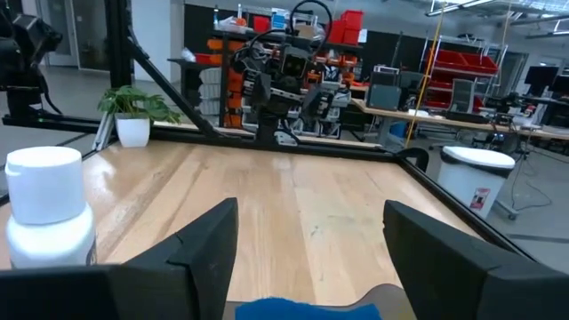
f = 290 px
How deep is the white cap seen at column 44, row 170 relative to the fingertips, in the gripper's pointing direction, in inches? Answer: 0.5 in
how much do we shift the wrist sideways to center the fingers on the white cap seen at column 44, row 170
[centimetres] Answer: 11.0 cm to the left
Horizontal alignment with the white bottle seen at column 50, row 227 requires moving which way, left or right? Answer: left
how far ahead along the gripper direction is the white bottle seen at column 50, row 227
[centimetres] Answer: 1.3 cm
